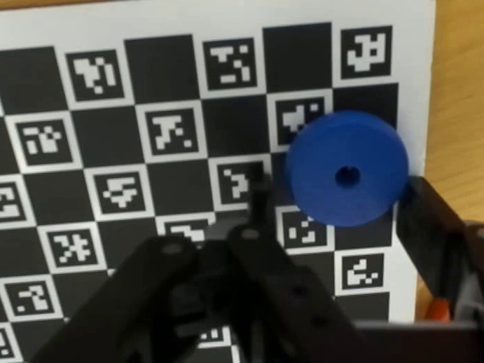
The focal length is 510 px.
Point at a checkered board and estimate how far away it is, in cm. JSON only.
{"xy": [24, 137], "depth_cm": 15.9}
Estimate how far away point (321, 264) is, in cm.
18.2
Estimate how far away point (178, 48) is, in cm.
14.9
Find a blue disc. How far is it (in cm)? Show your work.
Position in the image: (345, 162)
Edges: (289, 188), (405, 149)
Span in pixels = √((405 − 289)² + (188 − 149)²) = 122 px
True span ≈ 3.6 cm
Depth = focal length × true span / span in pixels = 510 × 3.6 / 122 = 15.0 cm
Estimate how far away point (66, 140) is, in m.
0.160
